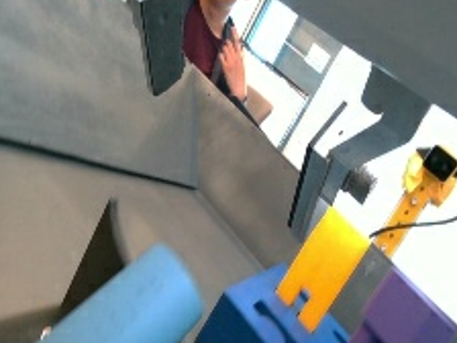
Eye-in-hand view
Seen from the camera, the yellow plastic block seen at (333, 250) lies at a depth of 347 millimetres.
